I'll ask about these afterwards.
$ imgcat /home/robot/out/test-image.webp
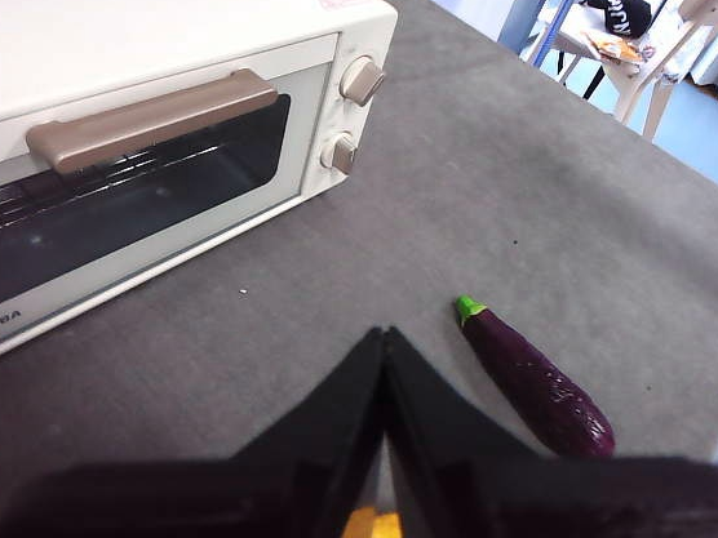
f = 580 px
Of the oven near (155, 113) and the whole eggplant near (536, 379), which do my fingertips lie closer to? It's the oven that's closer.
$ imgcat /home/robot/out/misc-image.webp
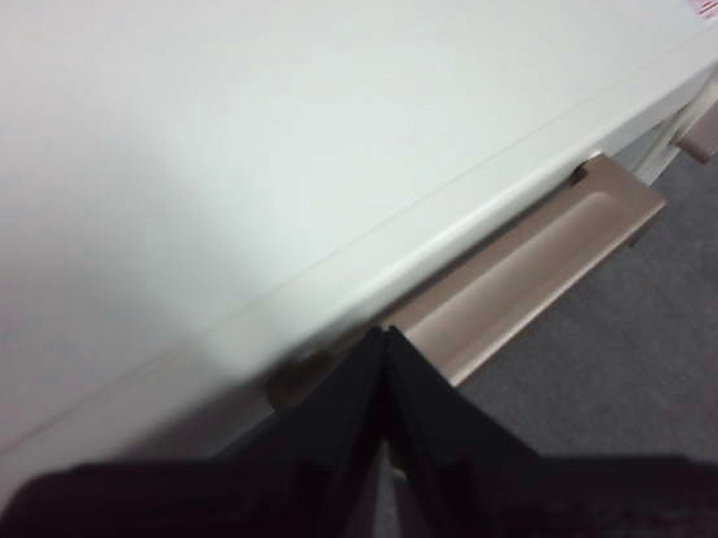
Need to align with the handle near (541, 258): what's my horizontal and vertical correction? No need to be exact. Move 44 millimeters right and 5 millimeters up to align with the handle near (541, 258).
